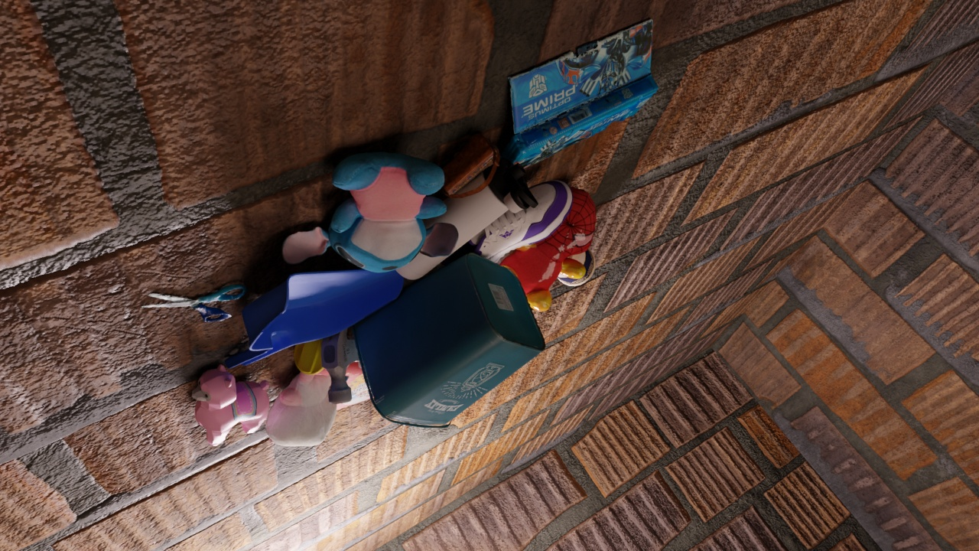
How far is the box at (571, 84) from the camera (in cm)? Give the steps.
Edges: (504, 151), (656, 82)
True size across the line of sight ≈ 23.3 cm
Size in the image = √((656 - 504)² + (151 - 82)²) = 167 px
Focal length ≈ 700 px
Depth = focal length × true size / size in the image = 700 × 23.3 / 167 = 97.7 cm
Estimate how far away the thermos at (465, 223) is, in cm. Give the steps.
Edges: (397, 270), (528, 188)
True size across the line of sight ≈ 21.6 cm
Size in the image = √((528 - 397)² + (270 - 188)²) = 155 px
Depth = focal length × true size / size in the image = 700 × 21.6 / 155 = 97.5 cm
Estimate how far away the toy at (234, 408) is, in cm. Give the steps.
Edges: (219, 365), (219, 444)
True size across the line of sight ≈ 12.1 cm
Size in the image = 444 - 365 = 79 px
Depth = focal length × true size / size in the image = 700 × 12.1 / 79 = 107.2 cm
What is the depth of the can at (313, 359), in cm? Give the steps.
Edges: (293, 358), (354, 343)
True size across the line of sight ≈ 10.2 cm
Size in the image = √((354 - 293)² + (358 - 343)²) = 63 px
Depth = focal length × true size / size in the image = 700 × 10.2 / 63 = 113.3 cm
